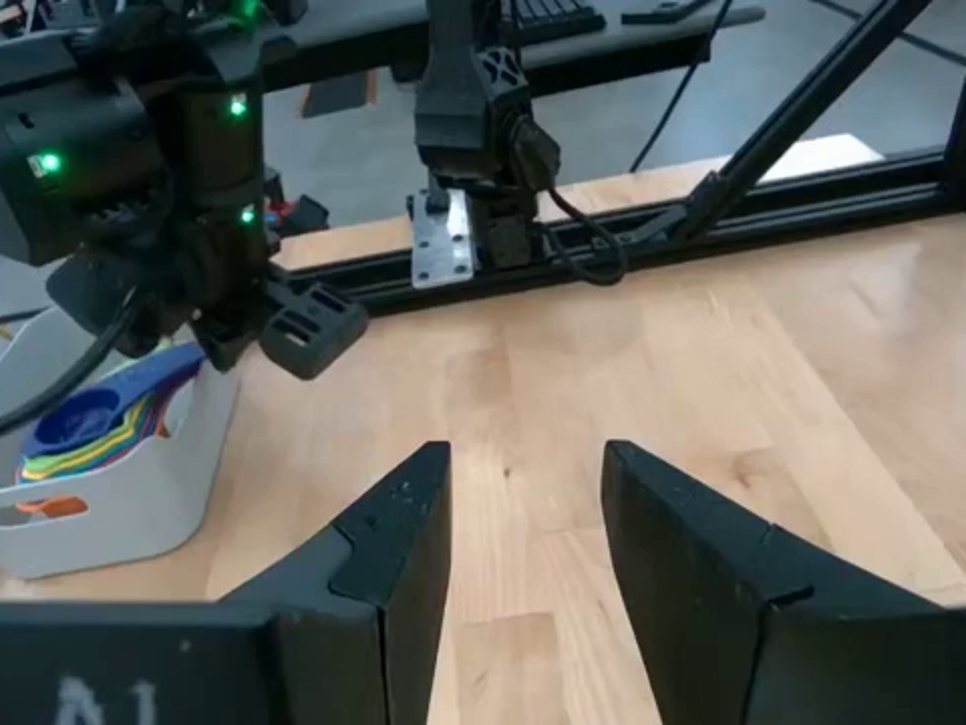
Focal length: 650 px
The arm brings its fingertips to the light grey basket seen at (x=101, y=502) by translating the gripper 21cm left, 13cm down and 20cm forward.
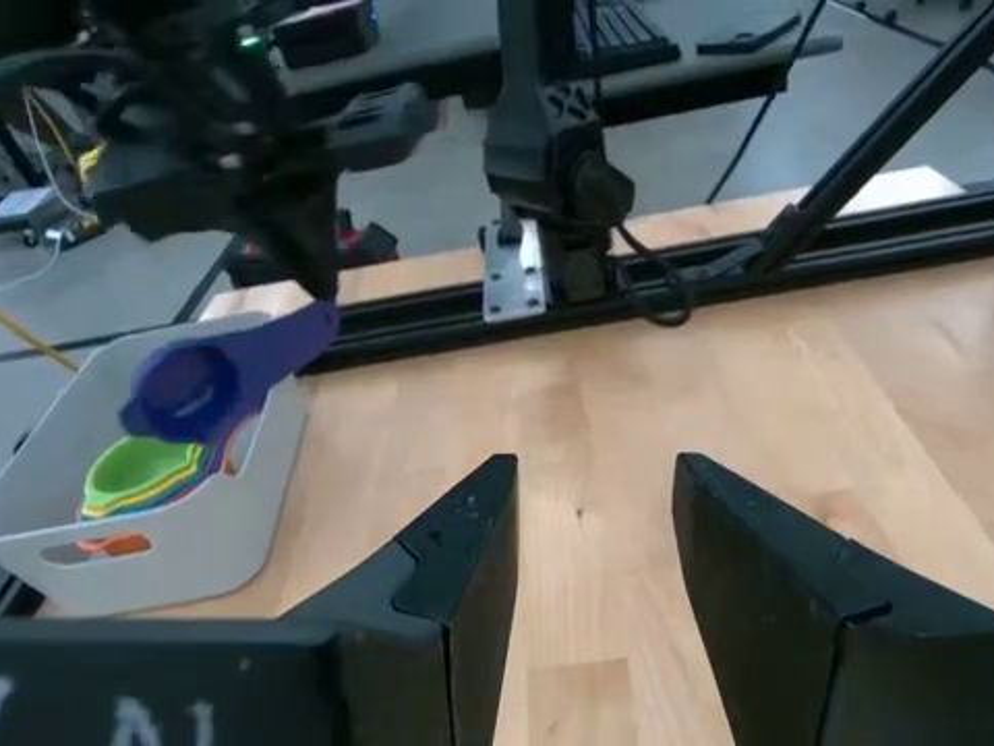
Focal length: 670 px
The arm brings its fingertips to the light grey plastic basket seen at (x=197, y=543) by translating the gripper 19cm left, 15cm down and 21cm forward.
